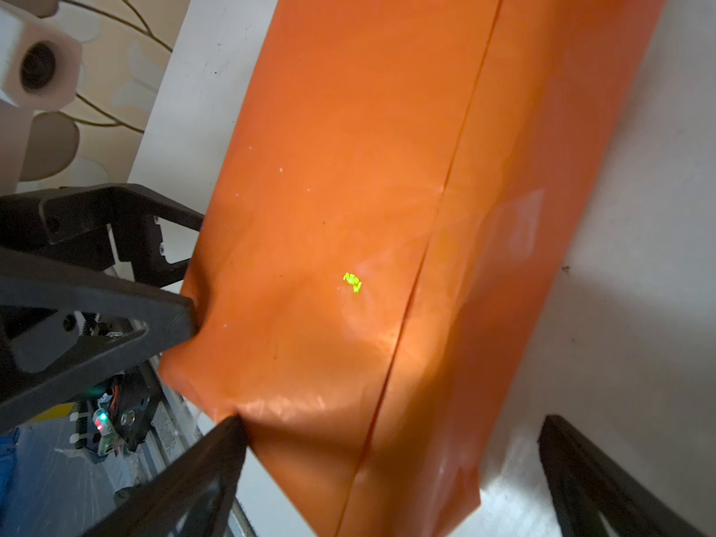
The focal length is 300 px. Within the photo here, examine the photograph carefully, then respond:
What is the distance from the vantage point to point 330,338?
0.287 feet

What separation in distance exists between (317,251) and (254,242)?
3.4cm

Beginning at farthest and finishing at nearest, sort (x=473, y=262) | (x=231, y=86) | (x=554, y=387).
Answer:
(x=231, y=86), (x=554, y=387), (x=473, y=262)

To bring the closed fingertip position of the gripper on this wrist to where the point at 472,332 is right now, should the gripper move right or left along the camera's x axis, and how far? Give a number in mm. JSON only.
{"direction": "right", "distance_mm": 19}

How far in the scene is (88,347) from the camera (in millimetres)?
127

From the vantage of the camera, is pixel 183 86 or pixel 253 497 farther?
pixel 183 86

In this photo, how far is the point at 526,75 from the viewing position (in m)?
0.06

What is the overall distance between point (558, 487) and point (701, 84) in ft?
0.47

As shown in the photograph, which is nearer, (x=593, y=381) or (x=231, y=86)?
(x=593, y=381)

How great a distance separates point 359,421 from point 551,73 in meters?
0.09

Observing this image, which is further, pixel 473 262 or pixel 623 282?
pixel 623 282

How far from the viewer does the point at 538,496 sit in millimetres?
112

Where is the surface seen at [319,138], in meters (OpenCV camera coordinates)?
(-0.012, -0.040, 0.101)

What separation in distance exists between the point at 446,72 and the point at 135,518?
0.12 meters

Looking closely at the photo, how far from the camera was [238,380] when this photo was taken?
111 millimetres

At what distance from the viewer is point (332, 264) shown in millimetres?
90

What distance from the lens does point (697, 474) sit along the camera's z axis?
3.36 inches

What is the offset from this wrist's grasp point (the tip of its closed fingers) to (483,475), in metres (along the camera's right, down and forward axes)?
(0.044, 0.035, 0.030)

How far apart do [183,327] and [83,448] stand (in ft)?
1.31

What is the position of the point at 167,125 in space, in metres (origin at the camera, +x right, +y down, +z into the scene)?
(-0.261, -0.186, 0.448)

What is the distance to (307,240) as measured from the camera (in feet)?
0.32

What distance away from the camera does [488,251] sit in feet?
0.23

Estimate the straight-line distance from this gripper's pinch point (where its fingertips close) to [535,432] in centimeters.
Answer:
6.7

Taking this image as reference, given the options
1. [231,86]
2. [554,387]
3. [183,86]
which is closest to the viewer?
[554,387]

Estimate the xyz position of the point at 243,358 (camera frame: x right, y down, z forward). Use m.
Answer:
(-0.039, 0.029, 0.112)

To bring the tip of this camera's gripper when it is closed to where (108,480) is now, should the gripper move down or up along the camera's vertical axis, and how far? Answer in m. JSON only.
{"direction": "down", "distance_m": 0.157}

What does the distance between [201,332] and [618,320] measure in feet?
0.54
